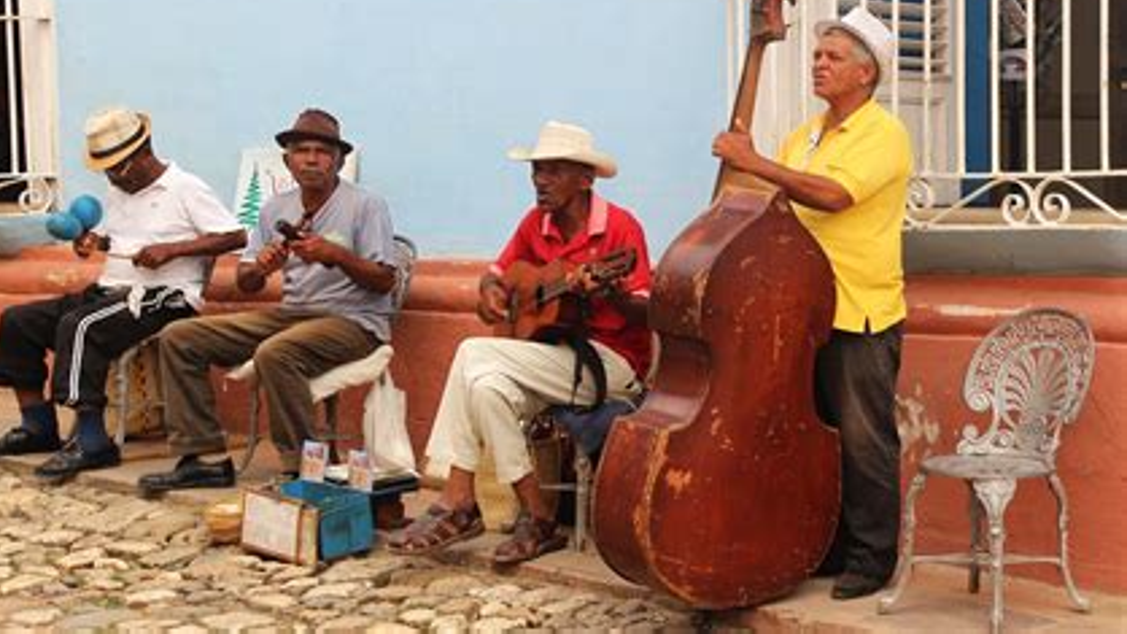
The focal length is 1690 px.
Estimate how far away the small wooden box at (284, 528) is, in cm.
509.0
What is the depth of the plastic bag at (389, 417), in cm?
567.6
